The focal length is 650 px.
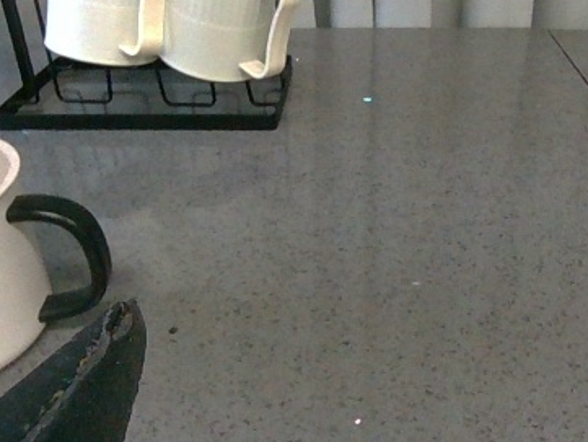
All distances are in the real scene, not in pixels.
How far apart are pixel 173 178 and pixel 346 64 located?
239 mm

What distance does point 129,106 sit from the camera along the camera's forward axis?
539 millimetres

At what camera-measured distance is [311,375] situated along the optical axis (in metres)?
0.299

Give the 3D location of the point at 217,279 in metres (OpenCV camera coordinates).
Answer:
(-0.041, 0.031, 0.357)

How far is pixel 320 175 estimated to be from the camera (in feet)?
1.448

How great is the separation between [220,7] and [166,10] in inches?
1.58

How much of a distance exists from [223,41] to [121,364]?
0.375 m

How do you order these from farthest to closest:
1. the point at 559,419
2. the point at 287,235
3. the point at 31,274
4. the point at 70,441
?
the point at 287,235 > the point at 31,274 > the point at 559,419 > the point at 70,441

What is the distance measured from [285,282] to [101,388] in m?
0.264

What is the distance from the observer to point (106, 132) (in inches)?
19.97

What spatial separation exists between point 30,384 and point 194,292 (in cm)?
26.8

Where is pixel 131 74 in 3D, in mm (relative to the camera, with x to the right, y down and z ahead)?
(-148, -134, 591)

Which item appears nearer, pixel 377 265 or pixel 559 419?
pixel 559 419

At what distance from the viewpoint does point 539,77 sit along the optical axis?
56.3 cm

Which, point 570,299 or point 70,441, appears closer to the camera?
point 70,441

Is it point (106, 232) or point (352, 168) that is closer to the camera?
point (106, 232)

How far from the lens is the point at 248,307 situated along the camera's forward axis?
1.107 ft

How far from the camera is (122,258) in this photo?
1.236 feet

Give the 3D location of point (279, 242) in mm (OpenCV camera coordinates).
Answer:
(-8, 12, 381)

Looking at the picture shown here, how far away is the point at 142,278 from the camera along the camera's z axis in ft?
1.188

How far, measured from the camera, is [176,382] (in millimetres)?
301

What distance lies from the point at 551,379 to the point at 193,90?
1.259 feet

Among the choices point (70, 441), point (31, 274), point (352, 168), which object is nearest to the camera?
point (70, 441)
